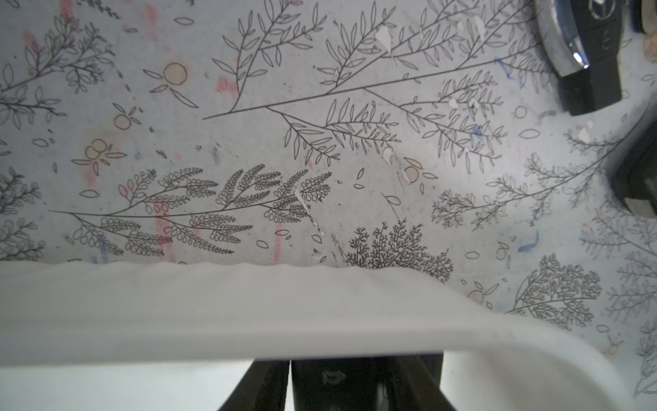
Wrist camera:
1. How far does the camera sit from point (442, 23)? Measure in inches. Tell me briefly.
From the viewpoint of this photo, point (442, 23) is 4.1 in away.
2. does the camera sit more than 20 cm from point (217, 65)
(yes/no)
No.
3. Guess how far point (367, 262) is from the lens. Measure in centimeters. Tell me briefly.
The camera sees point (367, 262) at a depth of 11.3 cm.
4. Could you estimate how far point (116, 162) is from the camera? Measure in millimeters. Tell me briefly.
Point (116, 162) has a depth from the camera of 93 mm.
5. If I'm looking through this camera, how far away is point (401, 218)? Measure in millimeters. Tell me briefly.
Seen from the camera, point (401, 218) lies at a depth of 112 mm.
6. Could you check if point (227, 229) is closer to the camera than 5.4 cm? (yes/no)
No.
